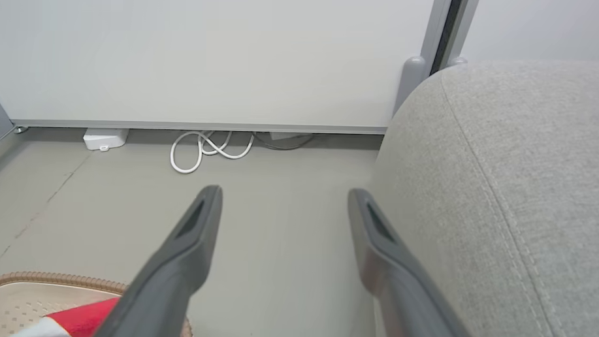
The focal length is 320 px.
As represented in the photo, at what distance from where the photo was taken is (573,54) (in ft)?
1.938

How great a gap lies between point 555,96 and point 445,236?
15.9 centimetres

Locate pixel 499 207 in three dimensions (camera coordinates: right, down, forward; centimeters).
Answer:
(12.6, 2.4, 20.2)

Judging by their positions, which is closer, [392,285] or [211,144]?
[392,285]

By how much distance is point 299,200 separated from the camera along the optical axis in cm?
65.3

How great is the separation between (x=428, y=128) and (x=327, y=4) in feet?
1.170

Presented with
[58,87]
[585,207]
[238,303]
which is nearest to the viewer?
[585,207]

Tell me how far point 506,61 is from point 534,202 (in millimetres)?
222

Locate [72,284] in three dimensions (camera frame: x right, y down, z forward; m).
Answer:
(-0.262, 0.133, 0.345)

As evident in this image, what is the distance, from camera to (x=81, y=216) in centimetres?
60.9

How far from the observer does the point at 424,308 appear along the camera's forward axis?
0.210 feet

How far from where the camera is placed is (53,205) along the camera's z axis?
2.060 ft

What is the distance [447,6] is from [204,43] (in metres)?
0.437

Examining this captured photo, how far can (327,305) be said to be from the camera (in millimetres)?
487

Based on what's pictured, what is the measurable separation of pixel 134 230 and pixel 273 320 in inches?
12.55

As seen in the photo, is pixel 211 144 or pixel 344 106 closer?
pixel 344 106

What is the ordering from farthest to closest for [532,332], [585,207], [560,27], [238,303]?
[560,27], [238,303], [585,207], [532,332]

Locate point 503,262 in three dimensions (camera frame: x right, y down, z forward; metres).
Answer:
(0.115, 0.053, 0.178)

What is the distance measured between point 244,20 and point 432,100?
0.390 m

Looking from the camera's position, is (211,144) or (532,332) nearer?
(532,332)

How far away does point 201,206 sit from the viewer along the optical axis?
0.093 m

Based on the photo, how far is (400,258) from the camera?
0.075 metres

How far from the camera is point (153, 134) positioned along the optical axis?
0.818 meters
